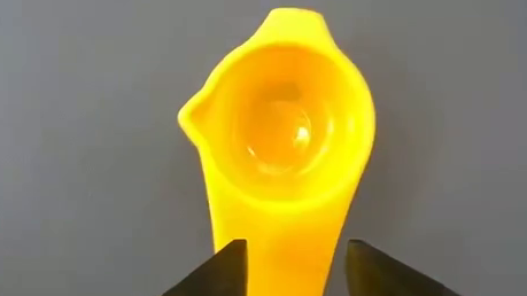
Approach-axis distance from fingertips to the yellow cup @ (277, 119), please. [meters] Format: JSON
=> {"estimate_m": 0.04}
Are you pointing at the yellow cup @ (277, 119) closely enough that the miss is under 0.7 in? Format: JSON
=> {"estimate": false}
